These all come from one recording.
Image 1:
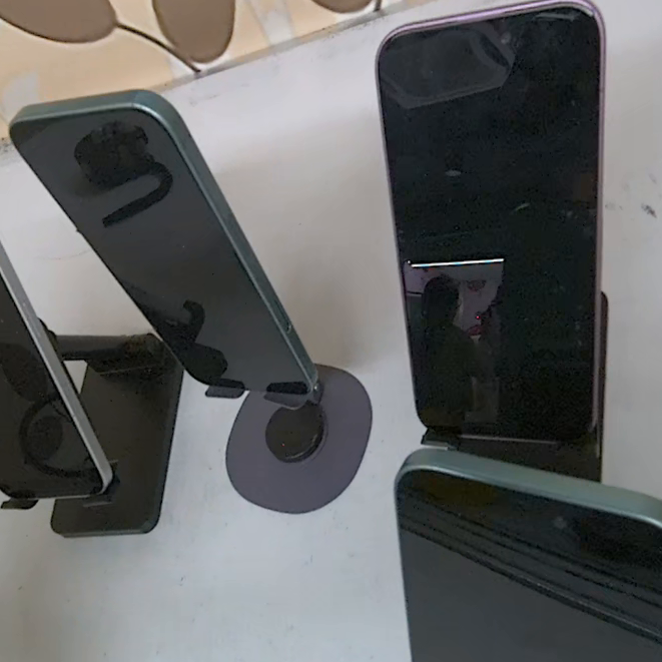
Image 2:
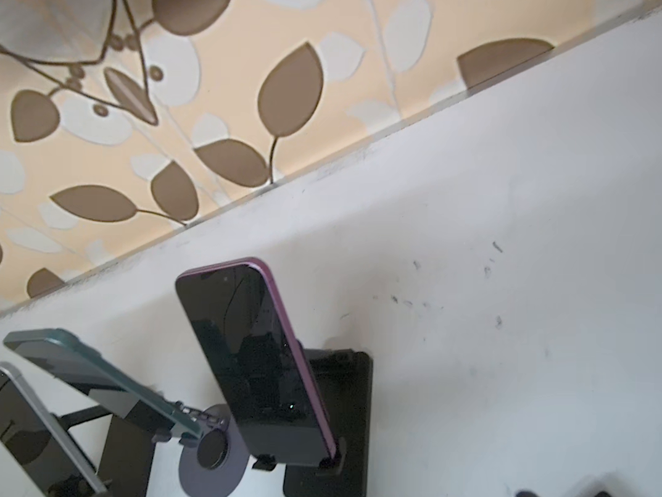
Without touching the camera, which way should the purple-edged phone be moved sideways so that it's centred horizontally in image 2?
Right
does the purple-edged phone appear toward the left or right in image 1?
Right
